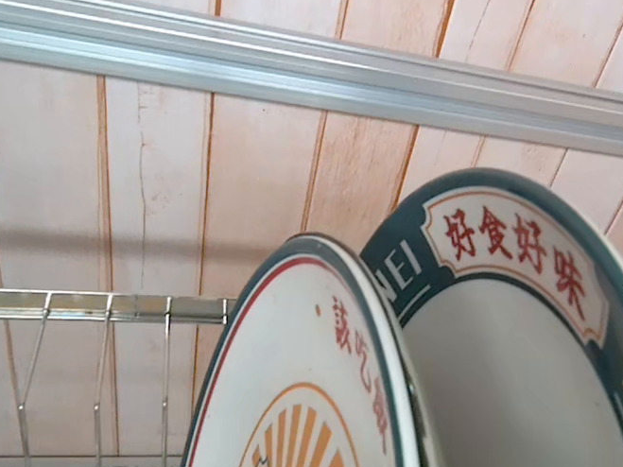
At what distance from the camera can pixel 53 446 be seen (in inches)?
23.39

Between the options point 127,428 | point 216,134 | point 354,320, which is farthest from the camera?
point 127,428

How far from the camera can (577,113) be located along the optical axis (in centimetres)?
40.2

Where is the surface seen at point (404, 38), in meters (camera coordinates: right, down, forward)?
(0.062, -0.116, 0.412)

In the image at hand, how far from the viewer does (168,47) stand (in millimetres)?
367

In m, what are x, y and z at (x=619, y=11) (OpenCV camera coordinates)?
(0.203, -0.136, 0.403)

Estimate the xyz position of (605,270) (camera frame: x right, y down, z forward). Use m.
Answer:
(0.059, 0.007, 0.120)

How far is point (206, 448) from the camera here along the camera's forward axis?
243mm

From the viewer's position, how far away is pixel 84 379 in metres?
0.557

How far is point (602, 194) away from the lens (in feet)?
1.601

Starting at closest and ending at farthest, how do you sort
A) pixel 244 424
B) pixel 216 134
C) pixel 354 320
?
pixel 354 320, pixel 244 424, pixel 216 134

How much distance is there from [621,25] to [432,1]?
0.130 metres

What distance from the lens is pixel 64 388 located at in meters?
0.560

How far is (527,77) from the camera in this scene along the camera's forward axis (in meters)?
0.414

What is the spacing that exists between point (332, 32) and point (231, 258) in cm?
18.1

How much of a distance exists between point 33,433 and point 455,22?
1.568 ft

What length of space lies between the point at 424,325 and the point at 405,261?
0.074 ft

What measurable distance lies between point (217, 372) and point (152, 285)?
279 mm

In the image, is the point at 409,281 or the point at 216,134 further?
the point at 216,134

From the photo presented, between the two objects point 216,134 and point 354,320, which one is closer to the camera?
point 354,320

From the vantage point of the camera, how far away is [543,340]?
155 millimetres

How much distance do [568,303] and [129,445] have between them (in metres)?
0.542
